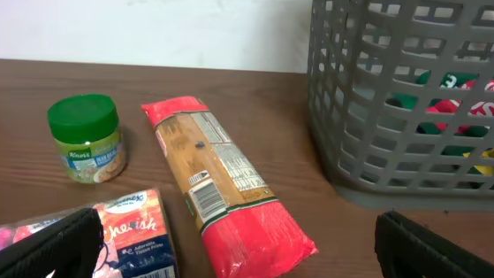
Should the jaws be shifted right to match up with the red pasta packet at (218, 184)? Nope
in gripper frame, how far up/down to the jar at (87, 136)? Down: 2.6 in
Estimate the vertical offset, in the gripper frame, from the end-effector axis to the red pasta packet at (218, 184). Down: 4.4 in
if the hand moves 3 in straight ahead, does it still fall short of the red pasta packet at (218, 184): Yep
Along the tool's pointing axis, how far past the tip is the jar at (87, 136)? Roughly 7.1 in
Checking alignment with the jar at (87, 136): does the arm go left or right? Left
